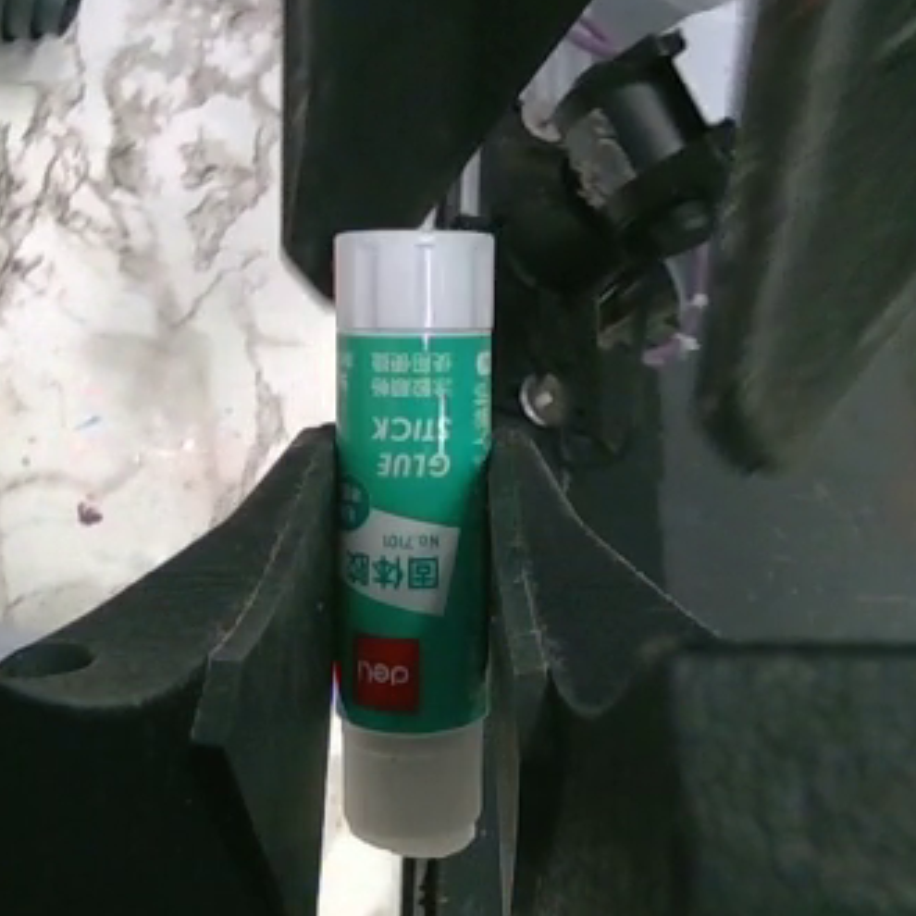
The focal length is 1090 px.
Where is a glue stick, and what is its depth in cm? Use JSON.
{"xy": [412, 290], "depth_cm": 12.8}
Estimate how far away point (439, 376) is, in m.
0.129
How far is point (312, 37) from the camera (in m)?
0.137
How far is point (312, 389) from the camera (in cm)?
48.2
